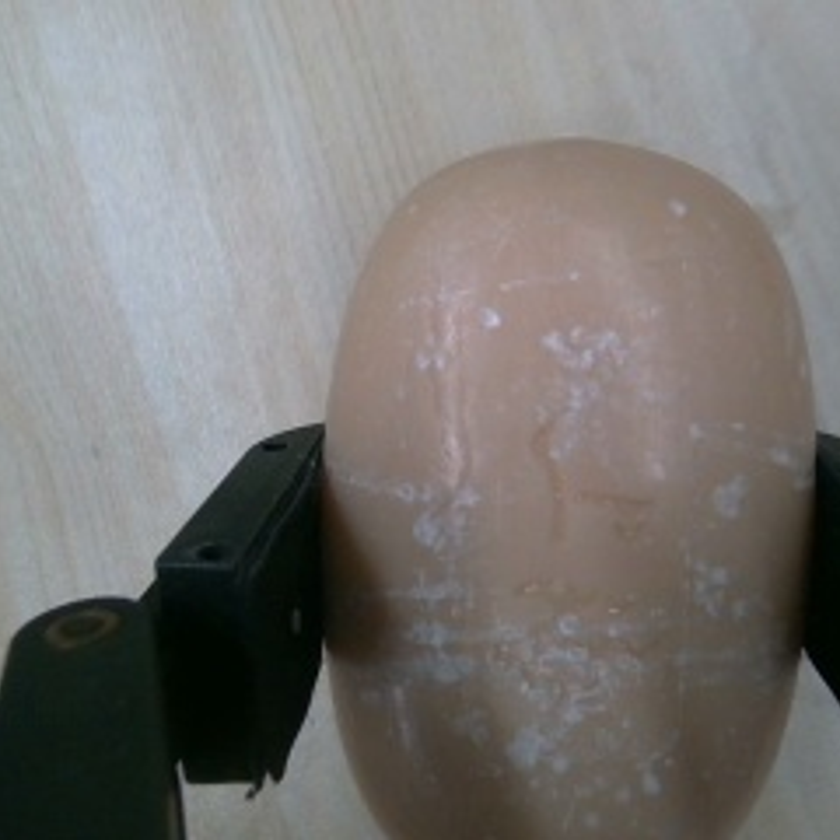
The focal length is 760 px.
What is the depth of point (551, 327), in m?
0.069
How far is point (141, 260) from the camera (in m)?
0.129
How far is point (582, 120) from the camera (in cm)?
12.8
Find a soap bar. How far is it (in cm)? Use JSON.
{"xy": [568, 449], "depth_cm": 6.8}
